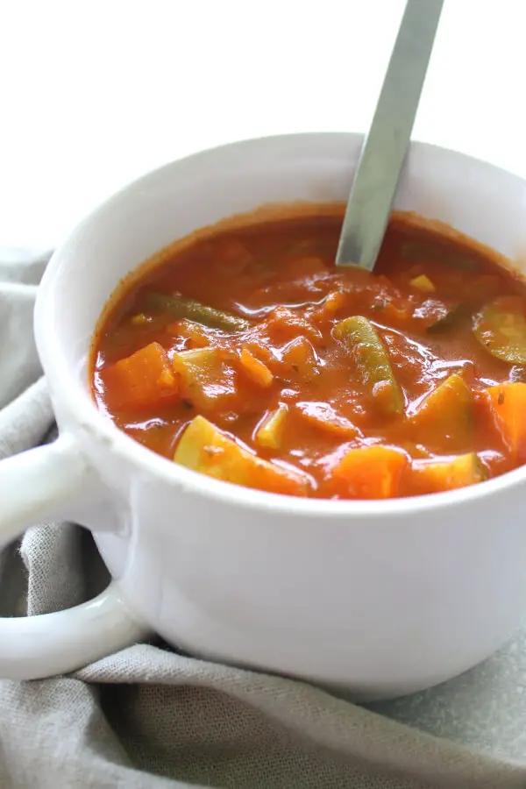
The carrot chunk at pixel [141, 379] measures 0.016 m across.
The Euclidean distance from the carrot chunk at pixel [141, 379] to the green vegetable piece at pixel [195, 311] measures 0.034 m.
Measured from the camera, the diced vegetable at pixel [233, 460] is 0.295 m away.
